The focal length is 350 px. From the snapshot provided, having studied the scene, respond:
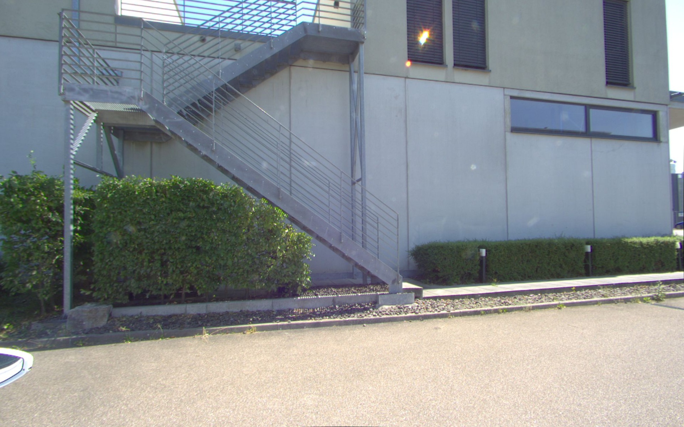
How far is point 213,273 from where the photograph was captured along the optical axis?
5.42 metres

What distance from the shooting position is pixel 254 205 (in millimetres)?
5519

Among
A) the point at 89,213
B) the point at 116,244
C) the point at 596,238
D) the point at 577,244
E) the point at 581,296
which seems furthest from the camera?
the point at 596,238

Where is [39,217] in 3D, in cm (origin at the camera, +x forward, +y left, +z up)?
(492, 426, 4)

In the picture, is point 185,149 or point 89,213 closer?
point 89,213

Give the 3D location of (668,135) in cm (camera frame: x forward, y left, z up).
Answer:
(1078, -1005, 252)

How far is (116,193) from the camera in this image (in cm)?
509

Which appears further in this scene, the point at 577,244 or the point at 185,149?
the point at 577,244

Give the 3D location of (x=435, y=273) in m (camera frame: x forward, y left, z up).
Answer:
(7.76, -2.06, -1.14)

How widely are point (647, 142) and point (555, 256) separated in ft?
19.0

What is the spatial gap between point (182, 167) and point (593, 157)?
10951 millimetres

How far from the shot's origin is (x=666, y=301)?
677 cm

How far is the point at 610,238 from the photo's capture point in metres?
10.1

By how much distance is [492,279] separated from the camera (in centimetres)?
796

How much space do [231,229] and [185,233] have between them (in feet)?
2.14

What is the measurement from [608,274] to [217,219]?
9.12 metres

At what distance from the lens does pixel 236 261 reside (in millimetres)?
5428

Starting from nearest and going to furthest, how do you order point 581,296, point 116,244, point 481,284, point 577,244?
point 116,244 → point 581,296 → point 481,284 → point 577,244

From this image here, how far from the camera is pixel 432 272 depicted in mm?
7629

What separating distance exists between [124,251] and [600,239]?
38.2ft

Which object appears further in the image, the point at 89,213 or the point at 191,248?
the point at 89,213

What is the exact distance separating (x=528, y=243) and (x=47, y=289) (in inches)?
374

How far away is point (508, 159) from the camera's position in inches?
369
